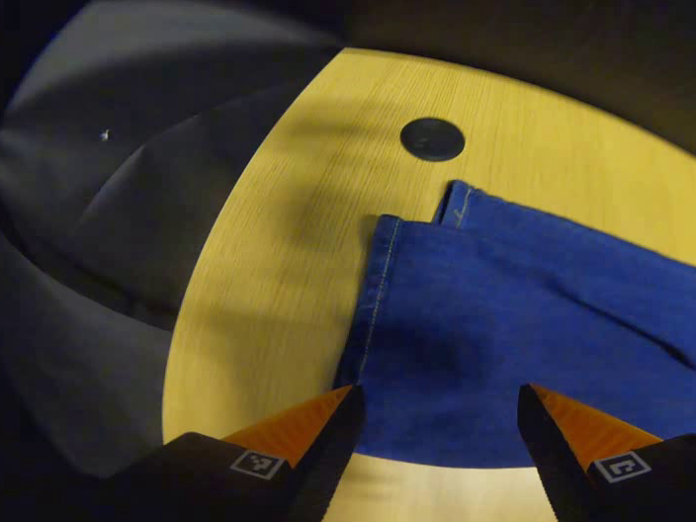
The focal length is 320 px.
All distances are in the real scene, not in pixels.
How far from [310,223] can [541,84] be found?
0.277 m

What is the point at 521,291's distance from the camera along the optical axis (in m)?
0.188

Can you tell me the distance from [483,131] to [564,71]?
4.51 inches

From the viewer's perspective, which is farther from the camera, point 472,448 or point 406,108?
point 406,108

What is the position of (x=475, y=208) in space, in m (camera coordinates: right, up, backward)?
(0.088, 0.043, -0.210)

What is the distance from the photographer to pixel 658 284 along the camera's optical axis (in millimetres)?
168

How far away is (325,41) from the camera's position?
0.862 feet

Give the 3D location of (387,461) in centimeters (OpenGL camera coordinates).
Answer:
(1.2, -14.3, -16.6)

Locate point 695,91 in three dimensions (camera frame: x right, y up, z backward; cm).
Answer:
(27.5, 17.5, -10.5)

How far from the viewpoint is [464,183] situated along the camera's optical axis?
21.6 centimetres

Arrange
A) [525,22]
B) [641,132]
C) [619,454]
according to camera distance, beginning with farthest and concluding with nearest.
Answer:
[641,132], [525,22], [619,454]

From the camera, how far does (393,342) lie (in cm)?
18.8

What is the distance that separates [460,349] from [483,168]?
0.516 feet

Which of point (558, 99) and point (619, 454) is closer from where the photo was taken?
point (619, 454)

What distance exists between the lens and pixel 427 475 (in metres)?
0.159

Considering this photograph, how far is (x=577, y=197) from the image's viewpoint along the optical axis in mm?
209

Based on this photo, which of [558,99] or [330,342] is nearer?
[330,342]

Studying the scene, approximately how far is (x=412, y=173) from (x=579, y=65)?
0.197m

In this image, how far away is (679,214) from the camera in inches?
7.36

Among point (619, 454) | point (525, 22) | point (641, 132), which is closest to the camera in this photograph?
point (619, 454)

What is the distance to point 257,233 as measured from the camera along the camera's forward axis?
226 millimetres

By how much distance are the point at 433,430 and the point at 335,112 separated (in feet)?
0.940

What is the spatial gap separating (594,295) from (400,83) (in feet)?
0.895
